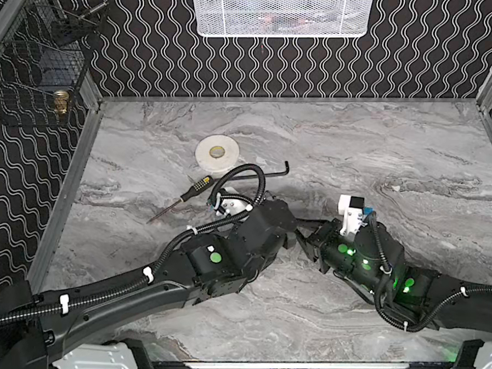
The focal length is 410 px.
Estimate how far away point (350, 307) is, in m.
0.852
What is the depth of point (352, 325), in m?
0.829
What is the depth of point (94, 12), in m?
0.926
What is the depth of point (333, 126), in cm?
116.7
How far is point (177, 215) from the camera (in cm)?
98.6
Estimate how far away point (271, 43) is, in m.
1.124
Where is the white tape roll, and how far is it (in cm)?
(214, 153), 109.2 cm
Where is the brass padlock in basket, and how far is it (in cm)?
(60, 95), 82.6 cm
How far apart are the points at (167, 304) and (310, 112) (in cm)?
79.4
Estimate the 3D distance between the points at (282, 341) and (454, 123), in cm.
76.8
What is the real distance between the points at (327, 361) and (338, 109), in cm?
67.0
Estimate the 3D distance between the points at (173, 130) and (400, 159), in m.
0.630
